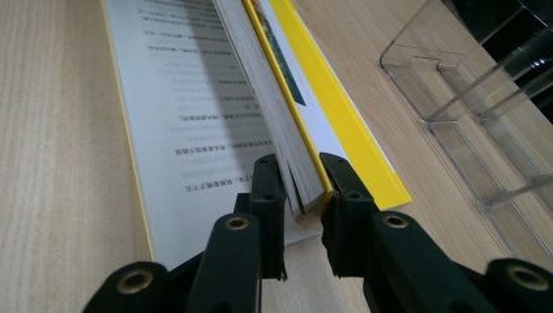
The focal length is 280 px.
* **camera depth of the surface at <93, 161> (centimetres):** 12.6
* **nearer the camera, the surface at <415, 125> or the surface at <322, 268>:** surface at <322, 268>
* **measured distance the surface at <144, 21> to the surface at <325, 202> (centimetres):** 17.6
* **the surface at <104, 60> depth estimate (centimetres):** 15.7
* **line length the surface at <415, 125> to the surface at <322, 268> (centimetres):** 16.5
